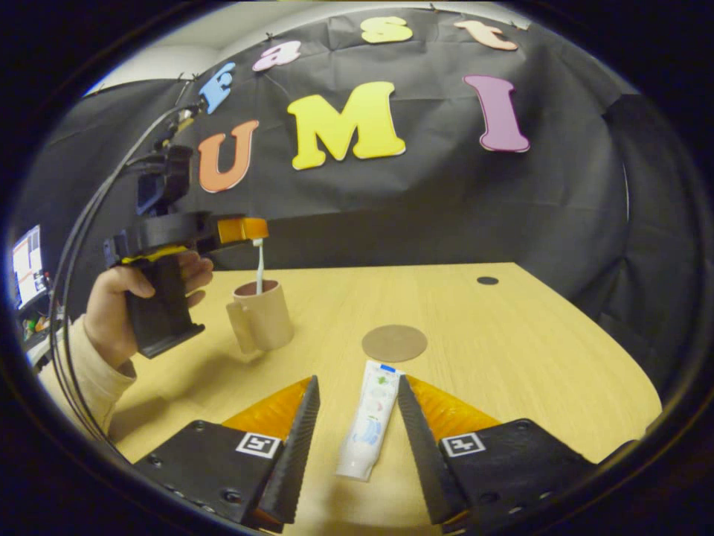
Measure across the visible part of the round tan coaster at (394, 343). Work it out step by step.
Physical span ≈ 9.2 cm
Edges: (361, 343), (426, 343)
Span in pixels = 426 − 361 = 65 px
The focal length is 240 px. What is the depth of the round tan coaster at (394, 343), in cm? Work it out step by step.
Distance = focal length × physical span / span in pixels = 240 × 9.2 / 65 = 34.0 cm
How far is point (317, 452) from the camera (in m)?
0.154
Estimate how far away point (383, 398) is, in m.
0.201
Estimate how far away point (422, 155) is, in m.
0.568
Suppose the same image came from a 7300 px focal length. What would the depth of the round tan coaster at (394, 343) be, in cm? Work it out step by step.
Distance = focal length × physical span / span in pixels = 7300 × 9.2 / 65 = 1033.2 cm
